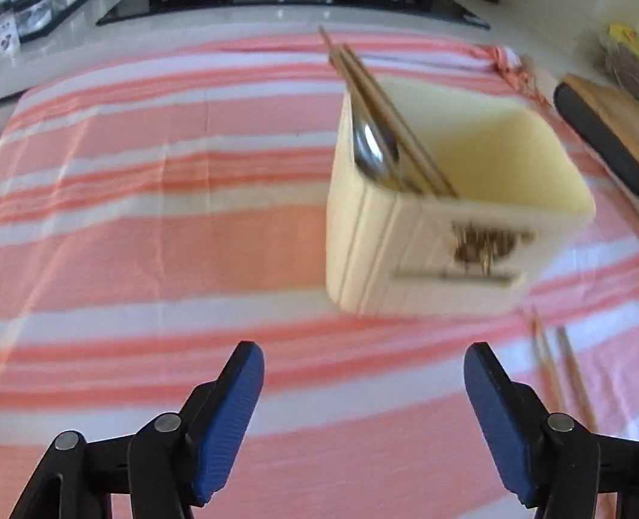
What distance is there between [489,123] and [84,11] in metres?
0.796

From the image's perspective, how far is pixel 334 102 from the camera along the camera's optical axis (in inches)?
16.87

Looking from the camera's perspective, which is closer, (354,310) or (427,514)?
(427,514)

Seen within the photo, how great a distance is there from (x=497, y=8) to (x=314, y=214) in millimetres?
920

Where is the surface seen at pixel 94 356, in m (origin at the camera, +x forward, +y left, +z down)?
(0.228, 0.165, 0.070)

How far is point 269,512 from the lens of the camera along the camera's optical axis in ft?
0.608

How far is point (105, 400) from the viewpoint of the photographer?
8.33 inches

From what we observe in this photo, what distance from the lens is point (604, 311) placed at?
283 mm

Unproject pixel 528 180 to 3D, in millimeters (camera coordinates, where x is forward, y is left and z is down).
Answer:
(250, -159, -61)

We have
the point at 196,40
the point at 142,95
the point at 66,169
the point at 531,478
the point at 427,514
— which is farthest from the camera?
the point at 196,40

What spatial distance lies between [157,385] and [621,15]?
109.1 cm

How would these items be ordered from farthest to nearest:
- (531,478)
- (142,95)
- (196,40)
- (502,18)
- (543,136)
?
1. (502,18)
2. (196,40)
3. (142,95)
4. (543,136)
5. (531,478)

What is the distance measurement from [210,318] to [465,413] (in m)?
0.191

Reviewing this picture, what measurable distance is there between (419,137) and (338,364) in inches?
7.06

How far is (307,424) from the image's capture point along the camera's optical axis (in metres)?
0.220

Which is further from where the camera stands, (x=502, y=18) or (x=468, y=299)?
(x=502, y=18)

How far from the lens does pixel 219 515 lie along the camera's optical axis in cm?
18.1

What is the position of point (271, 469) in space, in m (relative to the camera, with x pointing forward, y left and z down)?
(0.201, 0.032, 0.128)

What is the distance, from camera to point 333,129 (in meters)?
0.394

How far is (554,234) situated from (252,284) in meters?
0.210

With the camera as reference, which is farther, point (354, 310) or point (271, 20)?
point (271, 20)

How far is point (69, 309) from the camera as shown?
244 mm

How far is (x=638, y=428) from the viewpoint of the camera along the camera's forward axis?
0.213 metres
